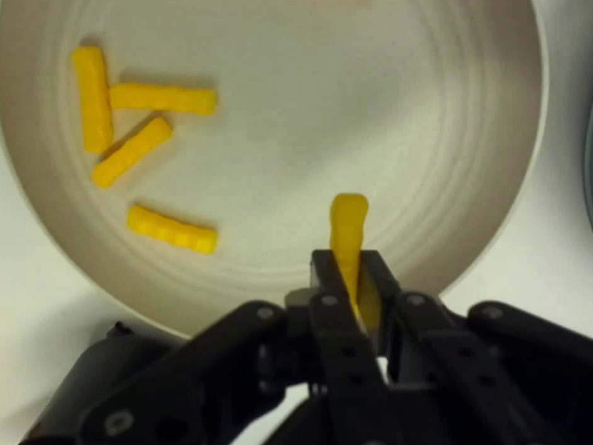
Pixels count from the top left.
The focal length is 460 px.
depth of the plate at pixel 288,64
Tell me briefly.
Roughly 22.7 cm.

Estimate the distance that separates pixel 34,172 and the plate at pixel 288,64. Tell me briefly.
approx 14.5 cm

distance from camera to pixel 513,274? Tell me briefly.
27.8 cm.

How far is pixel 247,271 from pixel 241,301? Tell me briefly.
Roughly 2.0 cm in a straight line.

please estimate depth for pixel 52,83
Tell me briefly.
Looks like 22.5 cm.

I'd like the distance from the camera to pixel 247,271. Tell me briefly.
Close to 28.0 cm.

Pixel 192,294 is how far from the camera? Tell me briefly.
About 28.1 cm.

